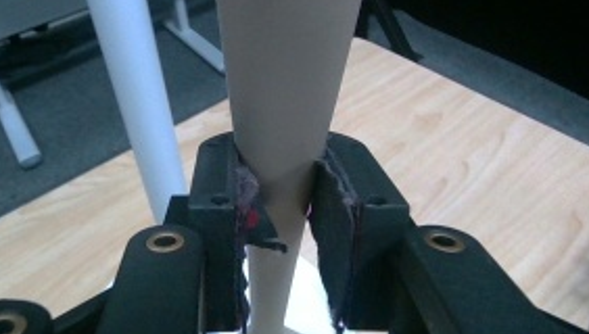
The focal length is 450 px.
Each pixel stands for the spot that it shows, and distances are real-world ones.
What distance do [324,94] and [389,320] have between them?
0.043 meters

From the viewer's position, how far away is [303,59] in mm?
74

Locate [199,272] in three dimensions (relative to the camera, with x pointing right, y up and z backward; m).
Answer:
(-0.014, -0.015, -0.066)

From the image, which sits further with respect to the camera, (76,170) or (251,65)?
(76,170)

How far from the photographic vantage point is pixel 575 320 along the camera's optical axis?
0.359 m

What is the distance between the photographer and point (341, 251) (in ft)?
0.280

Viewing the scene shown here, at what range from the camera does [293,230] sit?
0.116m

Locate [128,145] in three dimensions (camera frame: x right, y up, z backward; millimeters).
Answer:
(-505, 66, -1326)

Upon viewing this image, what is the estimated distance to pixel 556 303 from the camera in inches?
14.47

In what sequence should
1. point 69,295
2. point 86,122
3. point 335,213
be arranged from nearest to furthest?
1. point 335,213
2. point 69,295
3. point 86,122

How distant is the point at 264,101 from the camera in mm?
81

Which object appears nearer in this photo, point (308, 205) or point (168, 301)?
point (168, 301)

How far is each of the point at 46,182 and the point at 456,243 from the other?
135.4 cm

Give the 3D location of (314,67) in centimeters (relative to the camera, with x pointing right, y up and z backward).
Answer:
(0.3, 1.7, -7.6)

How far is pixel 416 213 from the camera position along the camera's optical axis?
0.427m

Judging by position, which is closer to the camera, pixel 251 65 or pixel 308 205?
pixel 251 65

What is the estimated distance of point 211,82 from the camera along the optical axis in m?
1.582

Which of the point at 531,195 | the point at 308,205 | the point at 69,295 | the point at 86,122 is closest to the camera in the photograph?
the point at 308,205

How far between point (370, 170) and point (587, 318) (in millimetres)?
351

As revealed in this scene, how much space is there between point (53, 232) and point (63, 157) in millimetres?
994

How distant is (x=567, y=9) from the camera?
1337 millimetres

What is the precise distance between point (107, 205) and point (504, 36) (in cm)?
143.6

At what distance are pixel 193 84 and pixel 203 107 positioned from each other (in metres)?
0.142
